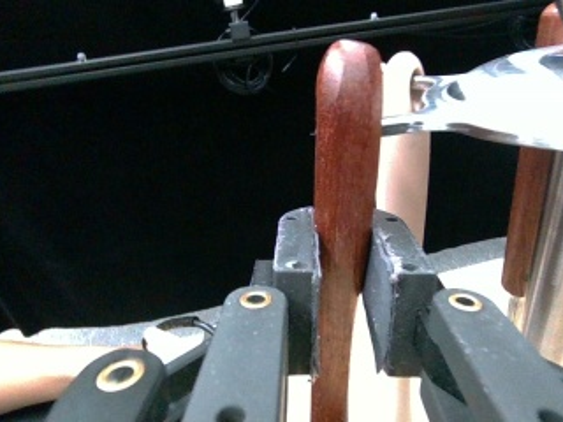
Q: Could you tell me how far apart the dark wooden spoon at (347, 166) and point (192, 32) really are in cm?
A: 96.2
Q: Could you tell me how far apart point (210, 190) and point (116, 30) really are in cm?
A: 46.1
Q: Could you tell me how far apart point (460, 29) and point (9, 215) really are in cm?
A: 133.8
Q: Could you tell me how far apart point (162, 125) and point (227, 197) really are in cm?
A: 27.2
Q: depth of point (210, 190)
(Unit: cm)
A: 113.2
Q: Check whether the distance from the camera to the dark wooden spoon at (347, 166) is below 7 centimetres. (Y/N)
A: N
